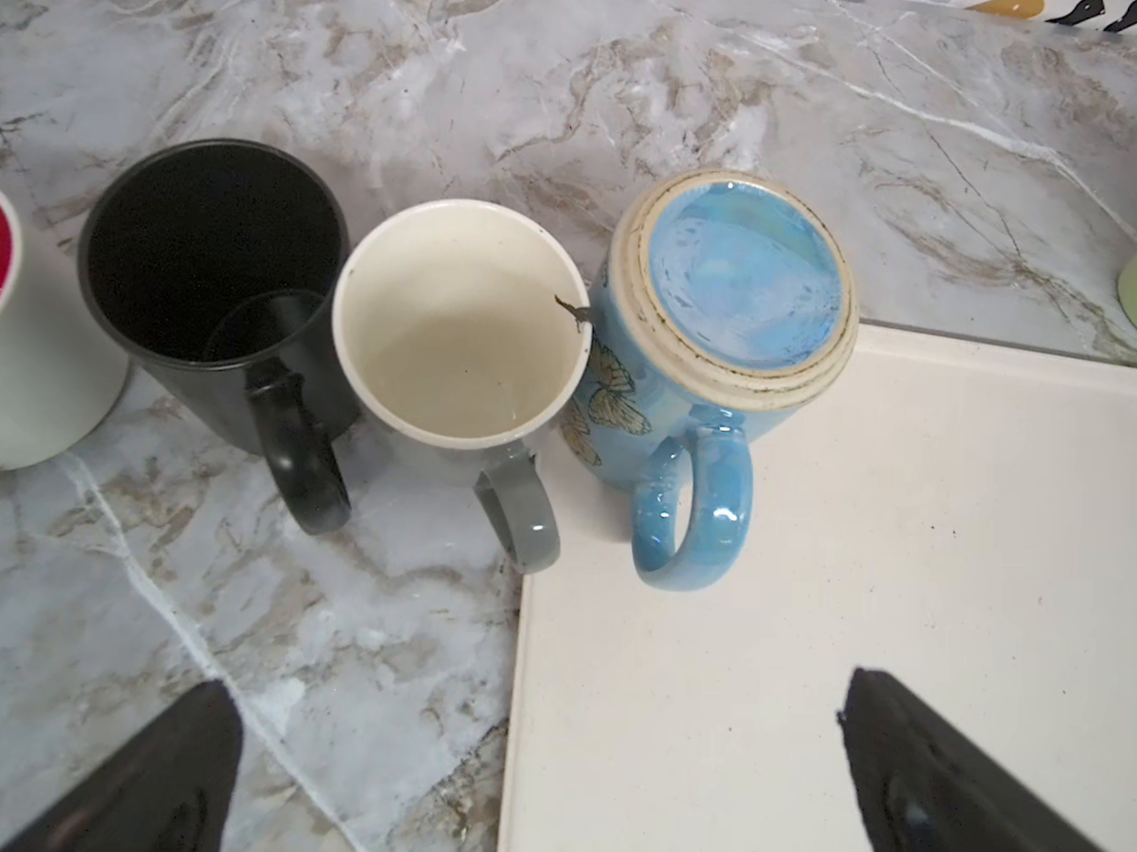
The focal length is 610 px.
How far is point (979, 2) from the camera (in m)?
0.474
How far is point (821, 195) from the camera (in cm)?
36.4
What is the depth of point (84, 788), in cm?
7.2
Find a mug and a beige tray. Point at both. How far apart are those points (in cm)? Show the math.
Mug: at (723, 302), depth: about 18.7 cm
Beige tray: at (1015, 527), depth: about 29.9 cm
Difference across the image: about 19.8 cm
Depth difference = 29.9 - 18.7 = 11.2 cm
Distance = sqrt(difference across the image^2 + depth difference^2) = sqrt(19.8^2 + 11.2^2) = 22.7 cm
